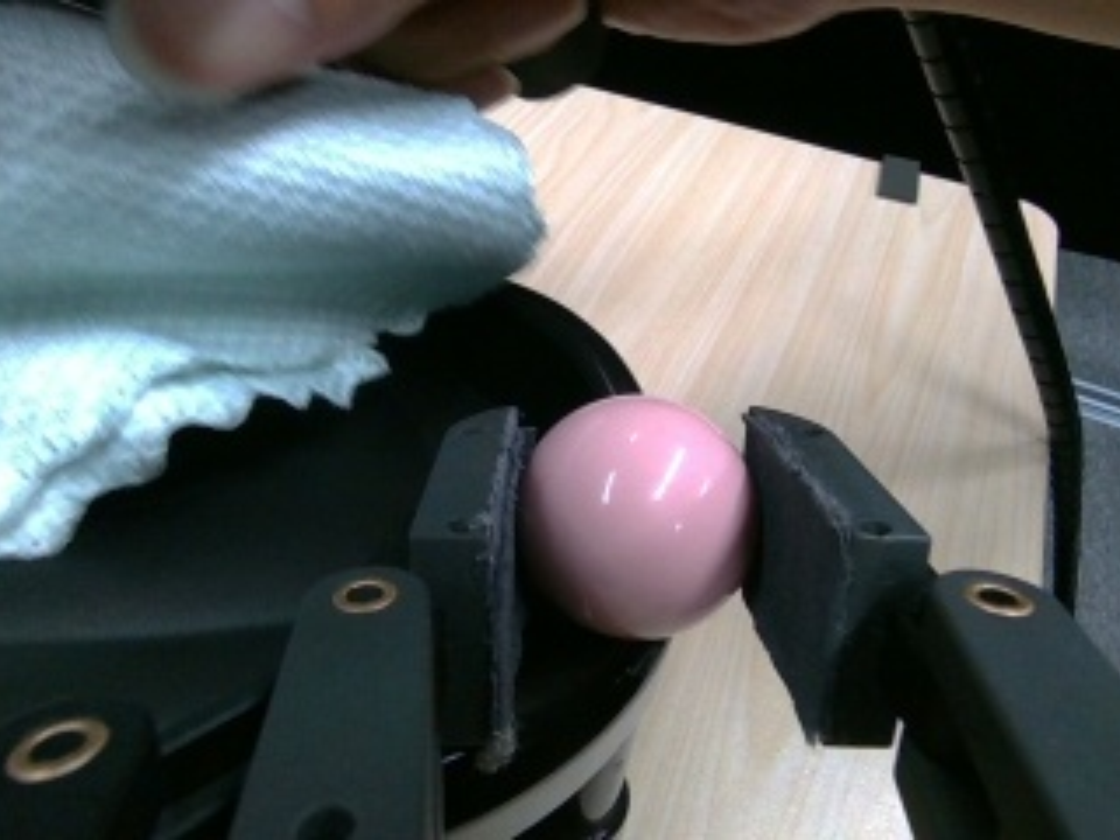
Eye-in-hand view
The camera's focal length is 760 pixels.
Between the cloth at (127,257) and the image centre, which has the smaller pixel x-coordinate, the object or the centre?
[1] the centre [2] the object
2
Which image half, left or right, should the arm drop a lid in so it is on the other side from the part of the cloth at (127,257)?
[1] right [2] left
1
